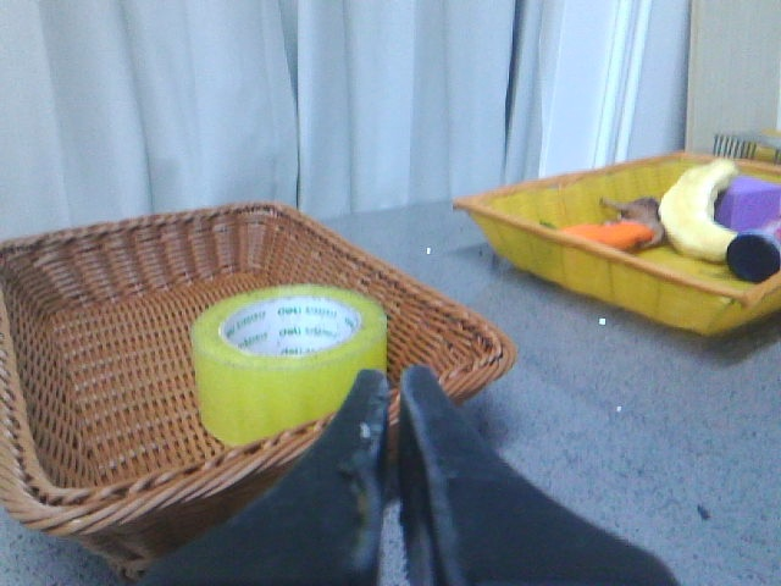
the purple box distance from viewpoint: 0.63 metres
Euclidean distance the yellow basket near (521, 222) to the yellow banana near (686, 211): 0.22 metres
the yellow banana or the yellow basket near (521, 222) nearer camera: the yellow basket
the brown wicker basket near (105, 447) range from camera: 0.32 metres
